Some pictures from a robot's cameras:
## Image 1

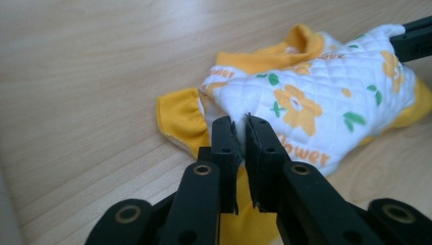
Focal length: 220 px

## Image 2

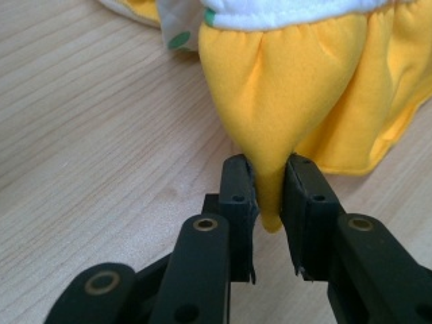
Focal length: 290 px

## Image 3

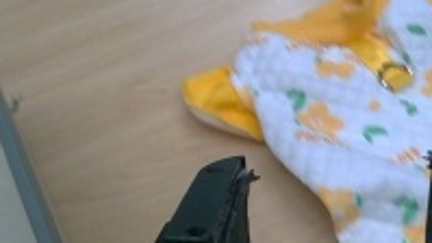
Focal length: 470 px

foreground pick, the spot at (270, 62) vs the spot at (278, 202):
the spot at (278, 202)
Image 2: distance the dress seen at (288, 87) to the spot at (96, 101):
108 mm
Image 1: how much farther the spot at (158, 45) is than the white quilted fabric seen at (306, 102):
91 mm
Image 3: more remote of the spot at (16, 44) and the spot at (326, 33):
the spot at (16, 44)
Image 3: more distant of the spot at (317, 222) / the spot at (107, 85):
the spot at (107, 85)
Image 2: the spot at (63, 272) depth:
122 mm
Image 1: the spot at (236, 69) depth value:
182 mm
